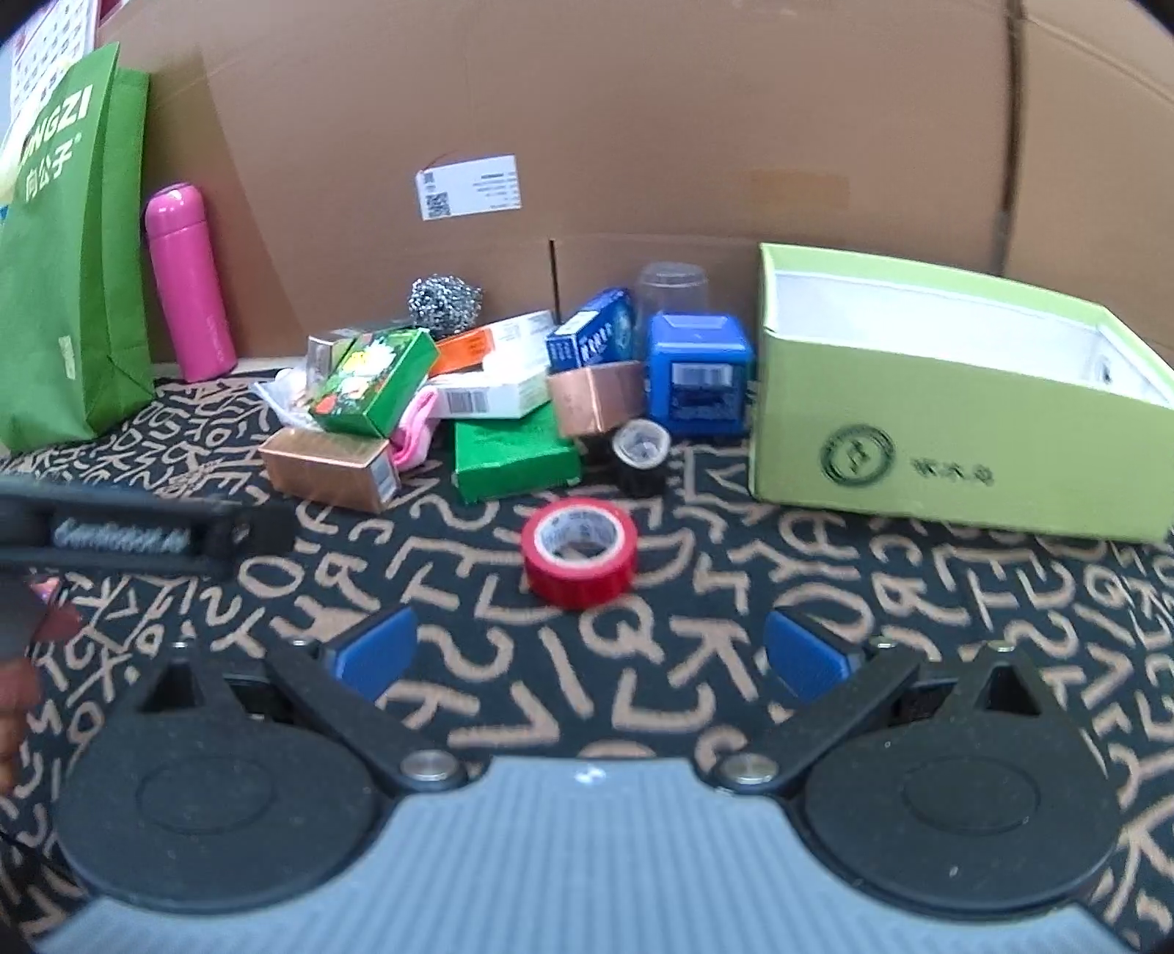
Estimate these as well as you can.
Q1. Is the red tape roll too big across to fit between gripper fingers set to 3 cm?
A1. yes

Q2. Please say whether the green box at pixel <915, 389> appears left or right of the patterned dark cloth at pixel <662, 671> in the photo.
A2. right

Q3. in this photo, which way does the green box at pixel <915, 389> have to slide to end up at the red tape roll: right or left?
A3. left

